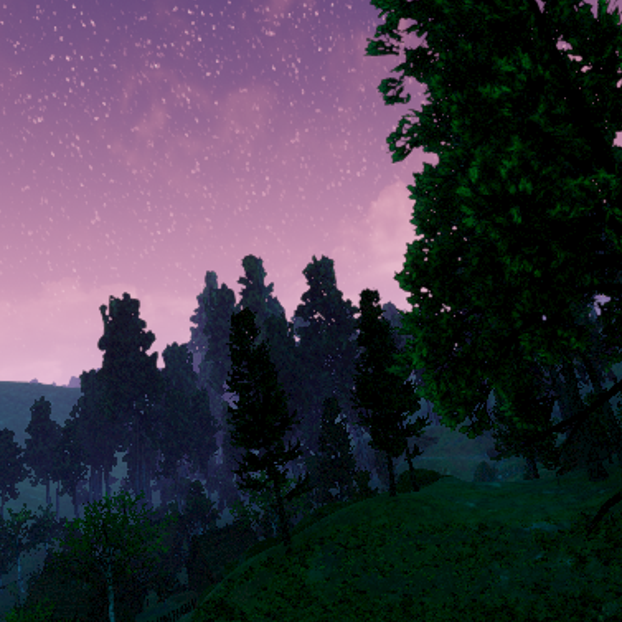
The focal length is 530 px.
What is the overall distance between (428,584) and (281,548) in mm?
10786

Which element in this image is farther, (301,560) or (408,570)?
(301,560)

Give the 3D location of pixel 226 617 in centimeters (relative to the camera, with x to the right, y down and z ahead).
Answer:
(-450, 1741, 3163)

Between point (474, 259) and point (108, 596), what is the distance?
238 ft

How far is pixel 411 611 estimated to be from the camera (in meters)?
29.2

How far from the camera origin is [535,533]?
31964mm

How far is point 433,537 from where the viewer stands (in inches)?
1356

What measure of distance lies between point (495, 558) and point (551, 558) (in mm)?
3262

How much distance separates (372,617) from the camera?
29715 mm

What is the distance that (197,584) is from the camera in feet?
261

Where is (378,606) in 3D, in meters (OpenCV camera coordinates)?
(4.04, 16.58, 30.18)

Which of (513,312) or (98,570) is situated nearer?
(513,312)

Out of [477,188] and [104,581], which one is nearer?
[477,188]

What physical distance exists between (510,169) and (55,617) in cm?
8519

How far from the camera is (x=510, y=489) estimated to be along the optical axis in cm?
4426

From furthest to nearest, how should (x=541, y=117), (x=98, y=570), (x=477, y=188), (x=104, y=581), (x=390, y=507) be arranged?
1. (x=104, y=581)
2. (x=98, y=570)
3. (x=390, y=507)
4. (x=541, y=117)
5. (x=477, y=188)

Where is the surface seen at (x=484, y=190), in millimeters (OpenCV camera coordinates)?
(1813, -1250, 5227)

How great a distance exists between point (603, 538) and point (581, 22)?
30.5 meters

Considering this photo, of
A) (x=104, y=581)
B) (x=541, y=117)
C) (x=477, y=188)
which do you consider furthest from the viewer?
(x=104, y=581)

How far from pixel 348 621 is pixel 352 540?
580 cm

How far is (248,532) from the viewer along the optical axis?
82039 millimetres

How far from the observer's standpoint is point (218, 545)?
7900cm

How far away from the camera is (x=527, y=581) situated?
27.9 m
